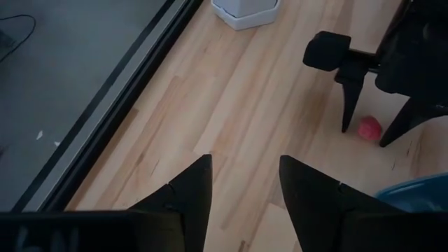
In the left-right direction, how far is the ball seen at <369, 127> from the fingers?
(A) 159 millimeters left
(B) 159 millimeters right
(B) 159 millimeters right
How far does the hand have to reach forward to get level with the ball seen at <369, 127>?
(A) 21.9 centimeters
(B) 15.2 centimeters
(B) 15.2 centimeters
